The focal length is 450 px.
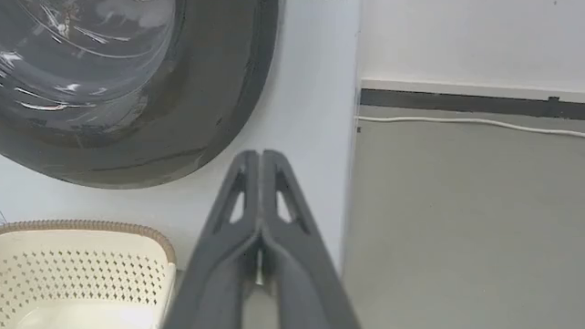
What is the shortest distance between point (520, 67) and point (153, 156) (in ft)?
2.615

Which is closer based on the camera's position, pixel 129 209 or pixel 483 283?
pixel 129 209

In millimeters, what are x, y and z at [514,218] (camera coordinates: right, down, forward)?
(368, 89, 788)

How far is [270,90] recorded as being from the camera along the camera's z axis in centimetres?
43.3

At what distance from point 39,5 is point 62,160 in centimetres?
17.7

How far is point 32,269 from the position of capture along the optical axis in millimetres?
610

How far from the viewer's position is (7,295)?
23.79 inches

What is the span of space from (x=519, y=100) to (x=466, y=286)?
47.7 cm

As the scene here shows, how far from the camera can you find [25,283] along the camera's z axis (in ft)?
2.022

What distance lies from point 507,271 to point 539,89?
1.437 ft

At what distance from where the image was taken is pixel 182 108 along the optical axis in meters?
0.408

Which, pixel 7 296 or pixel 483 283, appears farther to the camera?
pixel 483 283

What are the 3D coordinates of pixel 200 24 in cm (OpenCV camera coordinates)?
(-7.6, -11.5, 35.5)

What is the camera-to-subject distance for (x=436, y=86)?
986 millimetres

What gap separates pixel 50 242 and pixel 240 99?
0.394 metres

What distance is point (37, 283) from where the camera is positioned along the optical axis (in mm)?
625

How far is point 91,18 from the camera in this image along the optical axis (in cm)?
45.6

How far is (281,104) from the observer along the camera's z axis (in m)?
0.442

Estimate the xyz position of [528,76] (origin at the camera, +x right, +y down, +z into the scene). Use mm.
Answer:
(479, -182, 945)

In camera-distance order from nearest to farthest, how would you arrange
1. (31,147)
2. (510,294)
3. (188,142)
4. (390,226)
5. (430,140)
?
(188,142)
(31,147)
(510,294)
(390,226)
(430,140)

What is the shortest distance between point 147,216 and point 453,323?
44.4 cm

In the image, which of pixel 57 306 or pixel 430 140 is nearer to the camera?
pixel 57 306

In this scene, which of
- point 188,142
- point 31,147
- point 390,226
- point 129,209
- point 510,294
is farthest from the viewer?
point 390,226
